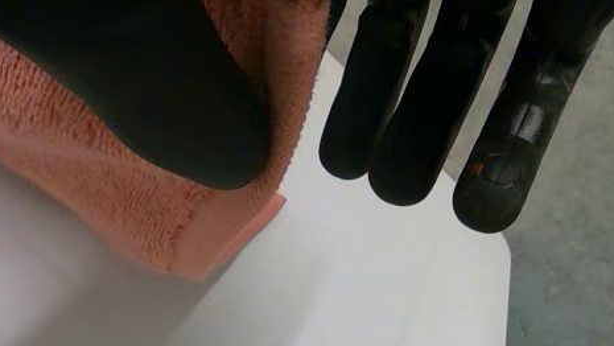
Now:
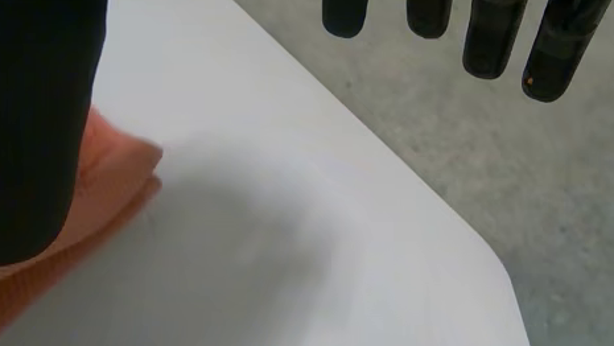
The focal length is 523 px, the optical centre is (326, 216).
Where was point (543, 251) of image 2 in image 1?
[542, 238]
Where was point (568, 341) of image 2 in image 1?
[560, 307]
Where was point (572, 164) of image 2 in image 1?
[565, 175]
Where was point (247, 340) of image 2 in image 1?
[316, 271]
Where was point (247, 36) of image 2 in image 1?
[331, 77]
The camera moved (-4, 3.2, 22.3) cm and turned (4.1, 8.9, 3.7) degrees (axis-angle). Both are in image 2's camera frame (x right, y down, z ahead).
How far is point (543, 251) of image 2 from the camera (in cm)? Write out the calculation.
Match in image 1: (542, 238)
Lens distortion: small
Corrected for the turn = (542, 238) rotated by (-4.1, -8.9, -3.7) degrees = (455, 263)
Parallax in x = 455 - 543 = -88 px
Pixels from centre = 455 - 326 = 129 px
Depth = (focal length * move right - pixels from centre * move ahead) / parallax = (523 * (-4) - 129 * 22.3) / (-88) = (-2092 - 2876.7) / (-88) = -4968.7 / (-88) = 56.5 cm
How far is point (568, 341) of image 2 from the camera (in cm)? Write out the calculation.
Match in image 1: (560, 307)
Lens distortion: small
Corrected for the turn = (560, 307) rotated by (-4.1, -8.9, -3.7) degrees = (477, 328)
Parallax in x = 477 - 568 = -91 px
Pixels from centre = 477 - 326 = 151 px
Depth = (focal length * move right - pixels from centre * move ahead) / parallax = (523 * (-4) - 151 * 22.3) / (-91) = (-2092 - 3367.3) / (-91) = -5459.3 / (-91) = 60.0 cm
